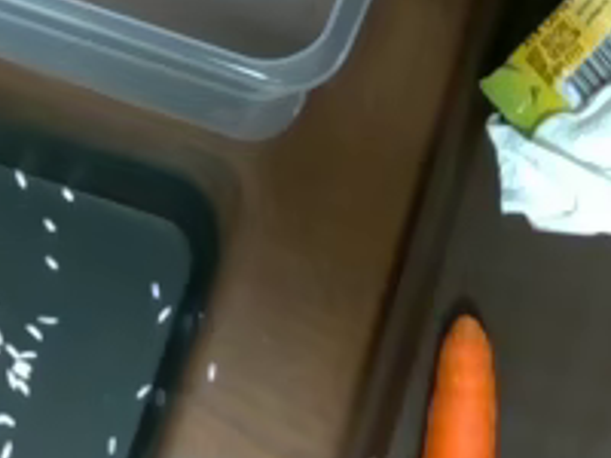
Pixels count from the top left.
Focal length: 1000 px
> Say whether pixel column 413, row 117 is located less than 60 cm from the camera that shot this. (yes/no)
Yes
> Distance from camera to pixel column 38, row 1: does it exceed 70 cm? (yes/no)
No
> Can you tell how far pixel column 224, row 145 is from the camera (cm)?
36.4
